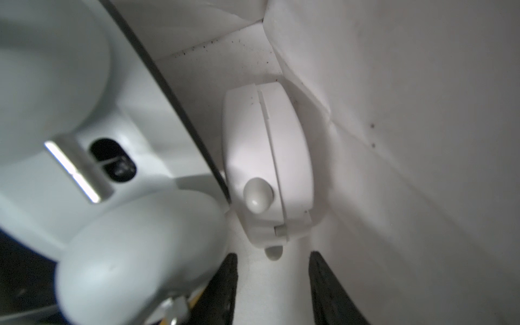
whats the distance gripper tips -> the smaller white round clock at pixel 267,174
About 4 centimeters straight-line.
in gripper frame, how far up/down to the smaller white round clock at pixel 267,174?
Move the gripper 4 centimeters up.
